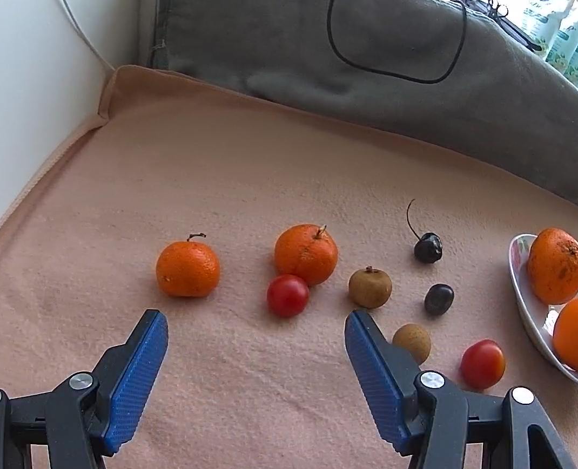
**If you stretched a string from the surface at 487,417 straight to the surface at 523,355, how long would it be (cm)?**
I'd say 21.3 centimeters.

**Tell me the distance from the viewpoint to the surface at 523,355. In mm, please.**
It's about 213 millimeters away.

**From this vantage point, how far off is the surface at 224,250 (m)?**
The depth is 0.220 meters.

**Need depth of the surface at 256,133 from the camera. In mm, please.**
I'd say 328 millimeters.

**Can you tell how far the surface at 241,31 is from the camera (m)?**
It's about 0.312 meters away.

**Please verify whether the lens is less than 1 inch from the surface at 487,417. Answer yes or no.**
no

